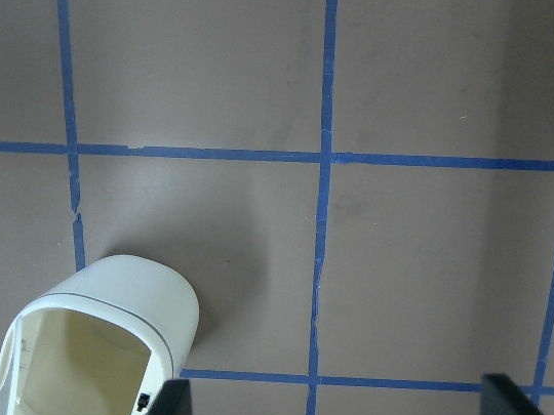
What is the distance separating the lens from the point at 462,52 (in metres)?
0.41

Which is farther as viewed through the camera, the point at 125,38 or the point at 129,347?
the point at 129,347

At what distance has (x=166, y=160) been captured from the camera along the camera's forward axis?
0.46 m

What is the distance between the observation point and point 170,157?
18.06 inches

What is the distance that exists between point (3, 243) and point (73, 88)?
0.582 feet

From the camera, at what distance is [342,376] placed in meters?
0.50

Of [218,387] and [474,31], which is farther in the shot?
[218,387]

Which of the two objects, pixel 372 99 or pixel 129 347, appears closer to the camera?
pixel 372 99

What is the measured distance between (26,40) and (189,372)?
36.2 centimetres

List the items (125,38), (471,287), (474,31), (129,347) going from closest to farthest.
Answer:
(474,31) → (125,38) → (471,287) → (129,347)

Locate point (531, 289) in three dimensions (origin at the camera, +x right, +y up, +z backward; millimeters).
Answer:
(254, -82, -459)

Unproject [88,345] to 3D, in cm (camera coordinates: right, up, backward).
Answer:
(-19.1, -14.1, -49.1)

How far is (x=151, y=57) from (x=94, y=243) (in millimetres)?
192

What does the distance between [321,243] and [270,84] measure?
159mm

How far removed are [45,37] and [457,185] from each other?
0.40 meters

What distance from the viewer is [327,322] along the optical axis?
48.5cm

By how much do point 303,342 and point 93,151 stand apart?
0.28 m

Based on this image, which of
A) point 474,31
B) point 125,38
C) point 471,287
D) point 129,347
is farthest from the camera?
point 129,347

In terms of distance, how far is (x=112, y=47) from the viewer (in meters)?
0.44

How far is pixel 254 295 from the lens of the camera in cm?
48.5

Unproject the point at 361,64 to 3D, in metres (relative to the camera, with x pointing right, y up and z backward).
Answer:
(0.076, 0.129, -0.423)

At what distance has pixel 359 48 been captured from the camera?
42.0cm

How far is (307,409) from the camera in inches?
20.12
